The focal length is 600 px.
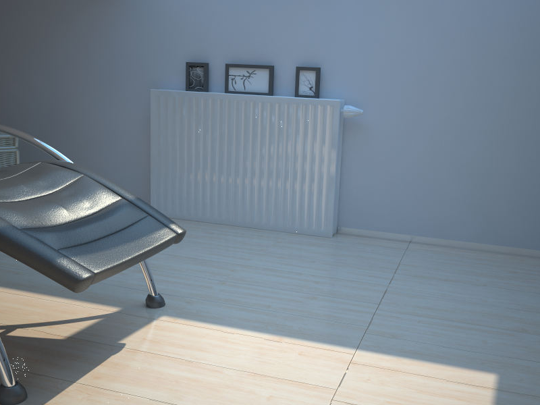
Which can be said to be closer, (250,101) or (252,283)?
(252,283)

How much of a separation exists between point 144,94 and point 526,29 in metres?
2.30

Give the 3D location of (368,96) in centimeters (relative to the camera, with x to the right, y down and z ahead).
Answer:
(56, -61, 339)

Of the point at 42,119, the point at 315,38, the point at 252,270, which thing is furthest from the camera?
the point at 42,119

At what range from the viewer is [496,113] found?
10.4ft

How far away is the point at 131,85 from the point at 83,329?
6.98 feet

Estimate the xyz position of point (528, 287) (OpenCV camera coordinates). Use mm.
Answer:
(1205, 396, 2742)

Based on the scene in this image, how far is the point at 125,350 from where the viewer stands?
6.55ft

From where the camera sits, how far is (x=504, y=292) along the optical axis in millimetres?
2661

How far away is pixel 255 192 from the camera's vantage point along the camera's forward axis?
360cm

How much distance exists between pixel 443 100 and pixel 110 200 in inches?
76.8

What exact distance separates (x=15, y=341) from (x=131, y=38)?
2.34 meters

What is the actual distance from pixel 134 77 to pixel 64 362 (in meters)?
2.37

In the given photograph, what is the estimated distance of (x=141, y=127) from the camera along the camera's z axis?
3.93 m

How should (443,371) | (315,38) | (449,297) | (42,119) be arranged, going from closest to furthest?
(443,371)
(449,297)
(315,38)
(42,119)

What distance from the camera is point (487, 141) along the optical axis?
10.5 feet

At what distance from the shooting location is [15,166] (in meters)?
2.28

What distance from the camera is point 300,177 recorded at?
3488mm

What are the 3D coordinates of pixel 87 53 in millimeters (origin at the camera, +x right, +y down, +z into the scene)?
(-1189, -971, 3963)

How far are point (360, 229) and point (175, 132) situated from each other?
4.18 ft

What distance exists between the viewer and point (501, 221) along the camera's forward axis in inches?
129

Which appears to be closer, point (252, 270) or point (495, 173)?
point (252, 270)

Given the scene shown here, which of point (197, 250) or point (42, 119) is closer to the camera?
point (197, 250)
